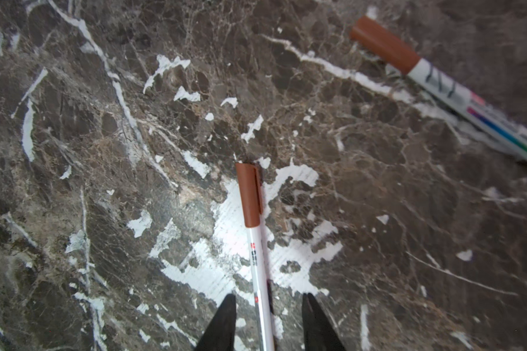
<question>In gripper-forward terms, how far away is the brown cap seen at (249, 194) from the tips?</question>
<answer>About 0.053 m.</answer>
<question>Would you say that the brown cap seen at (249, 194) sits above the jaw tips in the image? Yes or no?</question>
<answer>Yes.</answer>
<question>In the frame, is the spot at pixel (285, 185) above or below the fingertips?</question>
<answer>Above.</answer>
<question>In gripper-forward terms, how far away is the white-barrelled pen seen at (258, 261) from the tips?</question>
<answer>About 0.035 m.</answer>
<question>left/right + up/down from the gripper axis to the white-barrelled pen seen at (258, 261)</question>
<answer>Left: 0.005 m and down: 0.023 m.</answer>
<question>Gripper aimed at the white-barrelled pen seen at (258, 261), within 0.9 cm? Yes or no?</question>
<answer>No.</answer>
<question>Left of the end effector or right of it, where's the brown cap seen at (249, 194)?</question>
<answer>Left.</answer>
